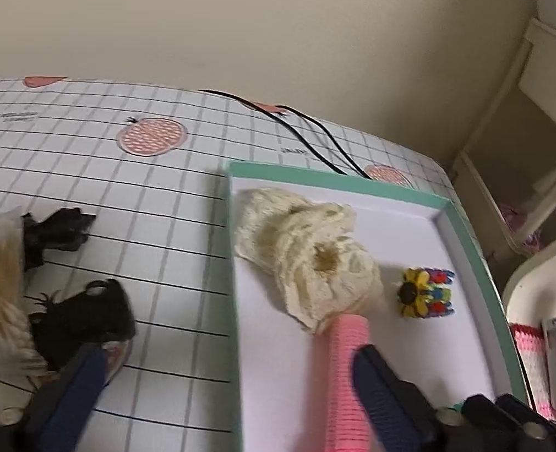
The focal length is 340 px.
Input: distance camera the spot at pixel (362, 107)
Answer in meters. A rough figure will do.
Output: 0.49 m
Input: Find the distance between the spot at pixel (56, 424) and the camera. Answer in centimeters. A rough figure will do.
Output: 6 cm
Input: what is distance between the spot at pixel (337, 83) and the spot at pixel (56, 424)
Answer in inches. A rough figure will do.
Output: 20 in
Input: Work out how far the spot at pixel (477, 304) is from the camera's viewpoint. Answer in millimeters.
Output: 272 mm
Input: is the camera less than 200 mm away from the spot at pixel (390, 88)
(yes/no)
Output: no
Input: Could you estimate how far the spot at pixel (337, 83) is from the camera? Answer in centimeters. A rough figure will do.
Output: 46 cm
